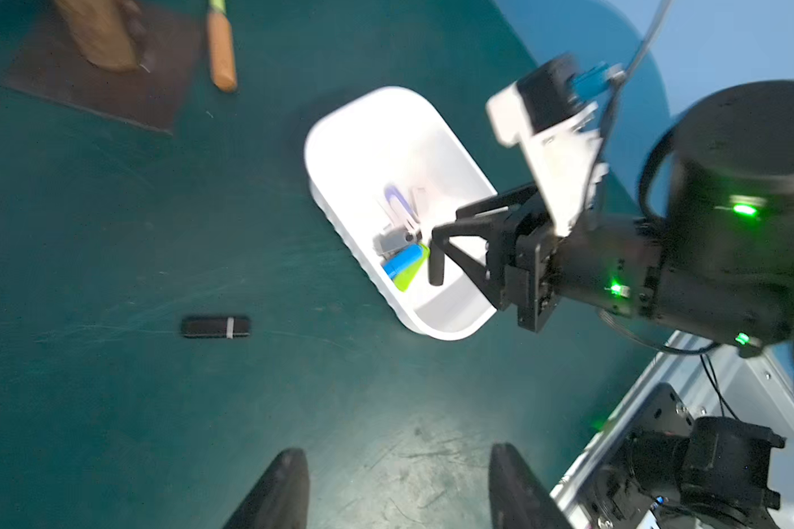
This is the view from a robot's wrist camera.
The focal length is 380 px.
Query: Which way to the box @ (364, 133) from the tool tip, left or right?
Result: left
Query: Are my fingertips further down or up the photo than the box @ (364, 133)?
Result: down
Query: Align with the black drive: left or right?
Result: left
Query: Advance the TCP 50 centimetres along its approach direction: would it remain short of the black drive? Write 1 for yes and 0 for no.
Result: 0
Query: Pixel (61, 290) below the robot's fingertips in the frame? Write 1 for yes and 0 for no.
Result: 0
